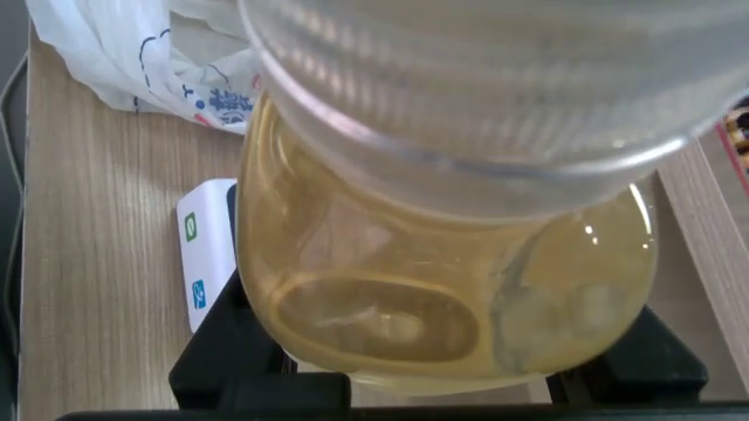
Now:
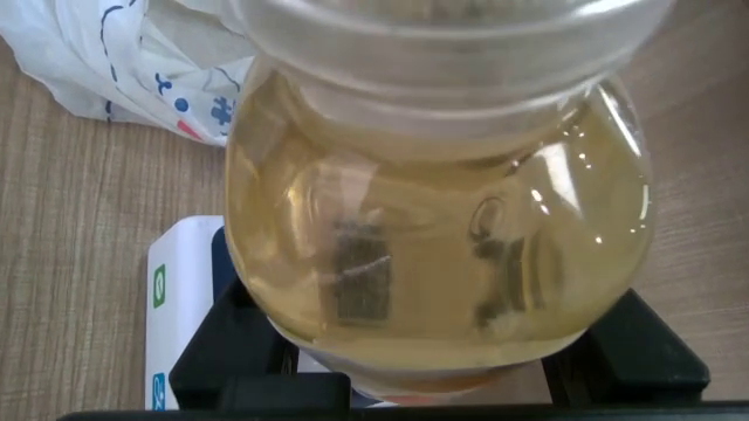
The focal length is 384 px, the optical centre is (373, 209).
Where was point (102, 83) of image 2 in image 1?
[137, 87]
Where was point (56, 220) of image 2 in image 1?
[112, 185]
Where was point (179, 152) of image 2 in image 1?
[188, 132]
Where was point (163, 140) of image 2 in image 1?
[175, 124]
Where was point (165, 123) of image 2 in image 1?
[183, 115]
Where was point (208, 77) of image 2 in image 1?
[204, 73]
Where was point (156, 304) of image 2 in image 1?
[189, 239]
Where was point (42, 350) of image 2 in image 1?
[119, 269]
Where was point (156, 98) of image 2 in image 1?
[180, 100]
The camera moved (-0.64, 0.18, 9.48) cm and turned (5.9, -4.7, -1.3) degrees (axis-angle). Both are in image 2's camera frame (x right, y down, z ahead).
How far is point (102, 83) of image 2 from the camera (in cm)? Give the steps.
Match in image 1: (137, 87)
Lens distortion: small
Without the rotation = (137, 87) rotated by (-5.9, 4.7, 1.3) degrees = (186, 129)
Shift in x = 186 - 102 = 84 px
Pixels from centre = 186 - 373 = -187 px
Depth = (focal length × move right - pixels from centre × move ahead) / shift = (384 × (-0.64) - (-187) × 9.48) / 84 = (-245.76 - (-1772.76)) / 84 = 1527 / 84 = 18.2 cm
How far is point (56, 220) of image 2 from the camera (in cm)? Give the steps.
Match in image 1: (112, 185)
Lens distortion: small
Without the rotation = (112, 185) rotated by (-5.9, 4.7, 1.3) degrees = (156, 220)
Shift in x = 156 - 56 = 100 px
Pixels from centre = 156 - 373 = -217 px
Depth = (focal length × move right - pixels from centre × move ahead) / shift = (384 × (-0.64) - (-217) × 9.48) / 100 = (-245.76 - (-2057.16)) / 100 = 1811.4 / 100 = 18.1 cm
